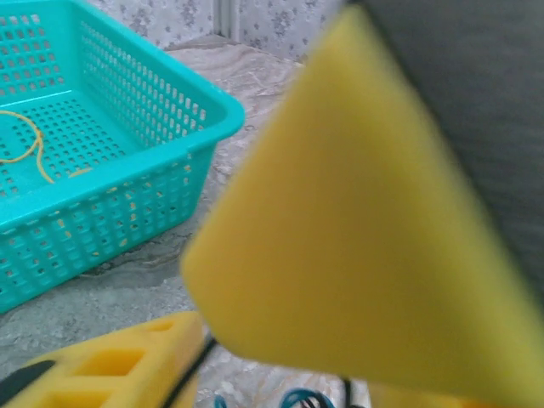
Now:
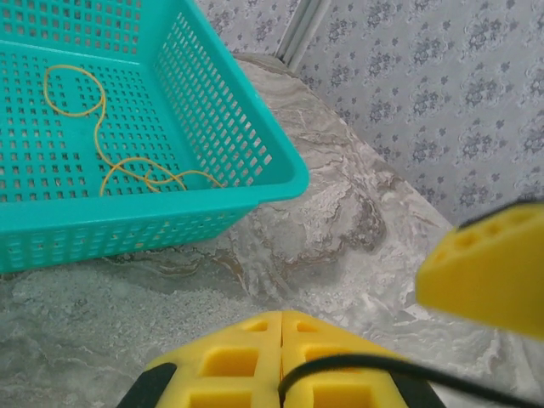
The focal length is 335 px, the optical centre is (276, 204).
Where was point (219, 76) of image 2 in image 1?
[135, 60]
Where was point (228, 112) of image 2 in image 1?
[155, 90]
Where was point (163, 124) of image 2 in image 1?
[111, 134]
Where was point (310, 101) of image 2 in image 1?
[260, 59]
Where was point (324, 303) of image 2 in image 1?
hidden
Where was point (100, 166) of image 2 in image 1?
hidden
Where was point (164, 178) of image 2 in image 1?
hidden
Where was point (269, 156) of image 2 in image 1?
[202, 111]
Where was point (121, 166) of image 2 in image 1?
hidden
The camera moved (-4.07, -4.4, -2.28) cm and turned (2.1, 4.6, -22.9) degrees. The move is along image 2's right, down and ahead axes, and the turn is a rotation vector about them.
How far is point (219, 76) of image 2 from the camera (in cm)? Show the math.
Match in image 1: (135, 60)
Lens distortion: small
Without the rotation = (135, 60) rotated by (-2.1, -4.6, 22.9) degrees = (173, 21)
Parallax in y = 21 - 76 = -55 px
Pixels from centre = 21 - 204 = -183 px
Depth = (focal length * move down - pixels from centre * move ahead) / parallax = (335 * (-4.4) - (-183) * (-2.28)) / (-55) = (-1474 - 417.24) / (-55) = -1891.24 / (-55) = 34.4 cm
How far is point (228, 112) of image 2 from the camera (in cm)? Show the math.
Match in image 1: (155, 90)
Lens distortion: small
Without the rotation = (155, 90) rotated by (-2.1, -4.6, 22.9) degrees = (179, 57)
Parallax in y = 57 - 112 = -55 px
Pixels from centre = 57 - 204 = -147 px
Depth = (focal length * move down - pixels from centre * move ahead) / parallax = (335 * (-4.4) - (-147) * (-2.28)) / (-55) = (-1474 - 335.16) / (-55) = -1809.16 / (-55) = 32.9 cm
